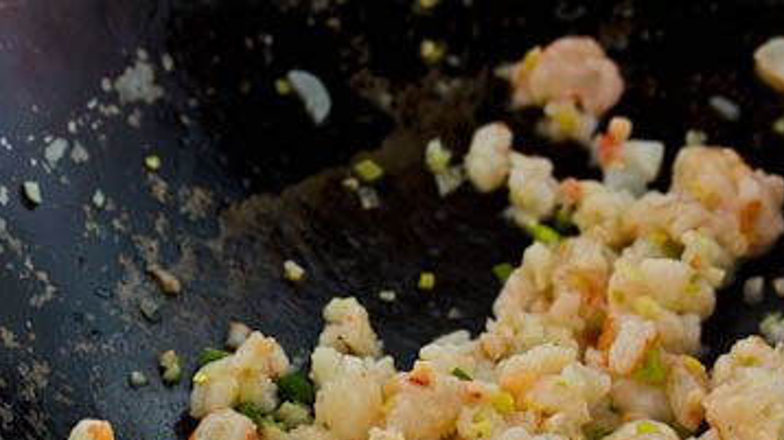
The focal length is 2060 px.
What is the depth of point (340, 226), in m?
0.524
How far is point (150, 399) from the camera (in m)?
0.482
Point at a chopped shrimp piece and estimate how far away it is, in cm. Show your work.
Pixel: (568, 75)
Endpoints: (513, 75), (620, 77)
Apparent size = sqrt((620 - 513)**2 + (77 - 75)**2) = 107 px
Physical size ~ 2.8 cm
Depth = focal length * physical size / apparent size = 2060 * 2.8 / 107 = 53.9 cm
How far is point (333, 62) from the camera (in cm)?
53.7
